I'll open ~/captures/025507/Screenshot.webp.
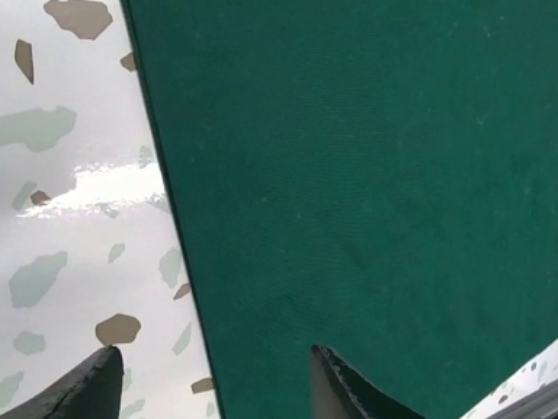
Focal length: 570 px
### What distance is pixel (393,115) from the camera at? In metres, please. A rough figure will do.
0.27

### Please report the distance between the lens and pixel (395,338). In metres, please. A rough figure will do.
0.33

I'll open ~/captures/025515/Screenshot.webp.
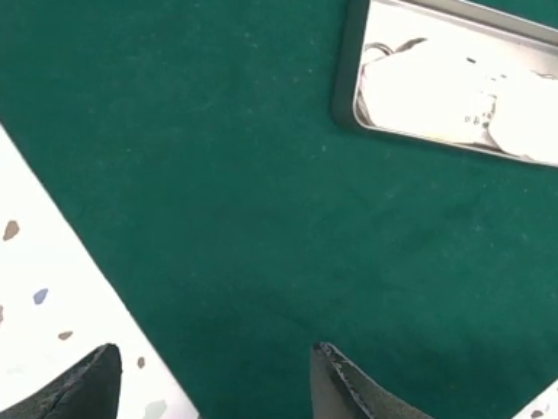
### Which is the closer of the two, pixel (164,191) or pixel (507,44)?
pixel (164,191)

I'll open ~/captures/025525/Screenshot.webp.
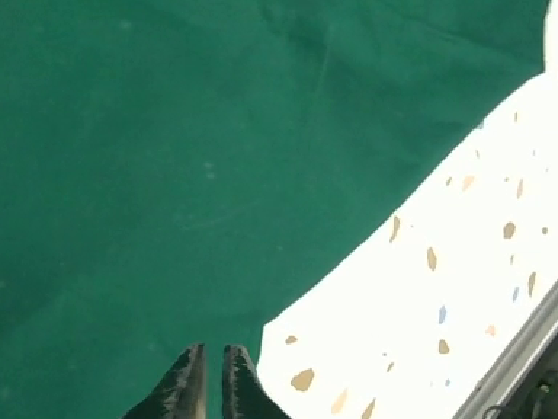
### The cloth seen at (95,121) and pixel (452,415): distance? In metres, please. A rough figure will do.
0.35

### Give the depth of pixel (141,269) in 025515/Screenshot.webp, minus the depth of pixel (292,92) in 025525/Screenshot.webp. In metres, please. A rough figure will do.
0.04

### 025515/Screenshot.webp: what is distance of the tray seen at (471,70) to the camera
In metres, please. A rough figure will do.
0.40

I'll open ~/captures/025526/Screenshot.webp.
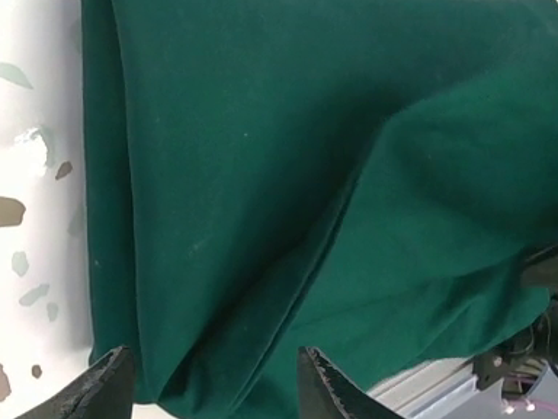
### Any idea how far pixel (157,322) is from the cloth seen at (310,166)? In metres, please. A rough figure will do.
0.09

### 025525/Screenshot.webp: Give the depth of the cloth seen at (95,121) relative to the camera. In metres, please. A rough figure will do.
0.23

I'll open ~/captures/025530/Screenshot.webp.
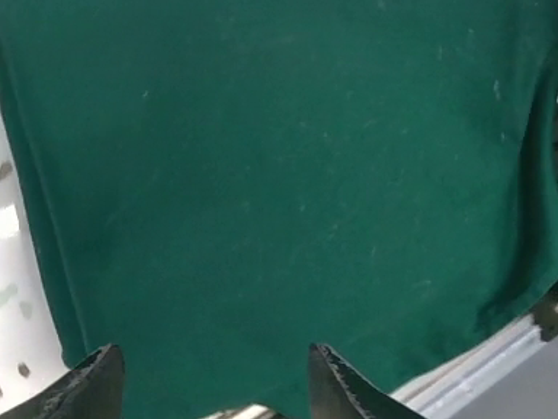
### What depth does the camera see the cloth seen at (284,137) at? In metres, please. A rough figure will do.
0.24

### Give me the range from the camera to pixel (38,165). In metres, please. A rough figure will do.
0.19

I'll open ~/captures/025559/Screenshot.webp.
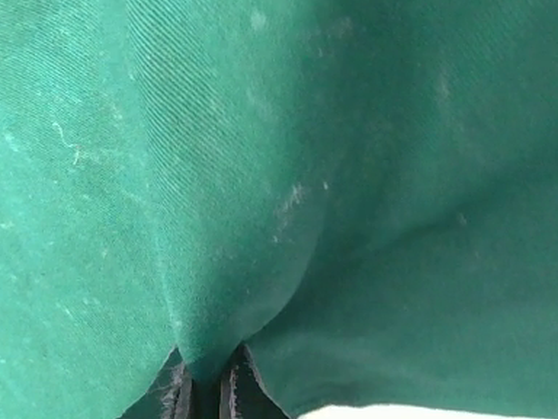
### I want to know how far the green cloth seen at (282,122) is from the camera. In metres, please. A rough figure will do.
0.11

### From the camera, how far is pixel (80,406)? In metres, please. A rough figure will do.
0.18

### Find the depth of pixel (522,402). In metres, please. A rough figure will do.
0.16

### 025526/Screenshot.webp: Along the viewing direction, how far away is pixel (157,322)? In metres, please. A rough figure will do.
0.21

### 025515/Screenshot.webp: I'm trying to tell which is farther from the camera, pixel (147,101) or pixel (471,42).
pixel (471,42)

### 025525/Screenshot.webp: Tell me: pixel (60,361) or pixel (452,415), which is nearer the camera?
pixel (60,361)

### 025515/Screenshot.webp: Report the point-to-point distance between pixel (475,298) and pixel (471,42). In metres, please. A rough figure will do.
0.19

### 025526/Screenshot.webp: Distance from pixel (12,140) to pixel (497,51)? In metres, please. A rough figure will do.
0.25

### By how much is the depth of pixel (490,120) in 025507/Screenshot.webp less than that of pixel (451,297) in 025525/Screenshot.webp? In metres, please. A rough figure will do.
0.09

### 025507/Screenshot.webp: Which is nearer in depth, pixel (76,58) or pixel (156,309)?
pixel (76,58)

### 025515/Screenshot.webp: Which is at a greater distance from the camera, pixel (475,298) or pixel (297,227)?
pixel (475,298)

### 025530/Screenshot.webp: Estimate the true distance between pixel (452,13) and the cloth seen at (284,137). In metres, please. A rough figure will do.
0.11

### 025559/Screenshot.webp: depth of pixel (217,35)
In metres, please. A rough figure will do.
0.11

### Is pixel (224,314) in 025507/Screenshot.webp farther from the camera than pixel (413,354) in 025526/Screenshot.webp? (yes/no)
No

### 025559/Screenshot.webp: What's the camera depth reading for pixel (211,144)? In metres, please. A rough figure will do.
0.11

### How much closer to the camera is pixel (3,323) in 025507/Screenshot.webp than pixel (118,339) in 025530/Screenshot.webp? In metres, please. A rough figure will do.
0.03

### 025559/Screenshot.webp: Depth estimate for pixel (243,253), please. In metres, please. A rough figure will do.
0.12

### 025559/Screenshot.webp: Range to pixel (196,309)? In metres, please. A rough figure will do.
0.12

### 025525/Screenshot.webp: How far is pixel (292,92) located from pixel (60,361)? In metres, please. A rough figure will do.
0.17

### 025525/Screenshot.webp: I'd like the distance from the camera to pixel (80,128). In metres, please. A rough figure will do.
0.22

